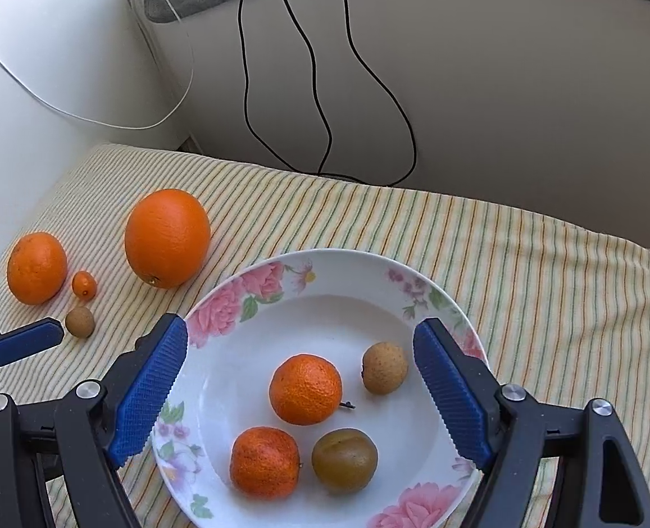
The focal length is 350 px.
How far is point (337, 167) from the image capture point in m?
0.474

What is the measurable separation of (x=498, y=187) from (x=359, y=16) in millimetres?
269

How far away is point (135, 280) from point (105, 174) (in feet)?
0.636

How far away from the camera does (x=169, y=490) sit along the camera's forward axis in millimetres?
133

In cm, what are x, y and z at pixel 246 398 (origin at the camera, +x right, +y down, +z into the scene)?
(-4.3, 7.8, 18.5)

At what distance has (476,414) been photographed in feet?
0.233

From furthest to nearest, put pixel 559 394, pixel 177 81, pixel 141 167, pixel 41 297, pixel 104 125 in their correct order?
pixel 177 81
pixel 104 125
pixel 141 167
pixel 41 297
pixel 559 394

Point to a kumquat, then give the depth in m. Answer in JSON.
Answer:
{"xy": [83, 283], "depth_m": 0.241}

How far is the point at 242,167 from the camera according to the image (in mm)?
308

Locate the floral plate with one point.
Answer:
(408, 520)

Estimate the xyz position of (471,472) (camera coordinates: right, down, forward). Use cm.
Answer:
(6.6, 9.3, 12.3)

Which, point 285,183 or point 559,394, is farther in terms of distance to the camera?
point 285,183

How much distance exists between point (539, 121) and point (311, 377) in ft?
1.130

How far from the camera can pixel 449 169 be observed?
417mm

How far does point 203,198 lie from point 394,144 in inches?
10.00

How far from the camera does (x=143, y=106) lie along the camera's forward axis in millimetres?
465

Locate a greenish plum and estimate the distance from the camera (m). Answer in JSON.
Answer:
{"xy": [345, 453], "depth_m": 0.139}

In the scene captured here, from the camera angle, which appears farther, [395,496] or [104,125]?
[104,125]

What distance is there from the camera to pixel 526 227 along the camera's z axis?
0.726ft

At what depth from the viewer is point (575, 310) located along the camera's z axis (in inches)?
7.13

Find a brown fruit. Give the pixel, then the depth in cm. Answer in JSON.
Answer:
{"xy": [384, 367], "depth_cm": 16.6}
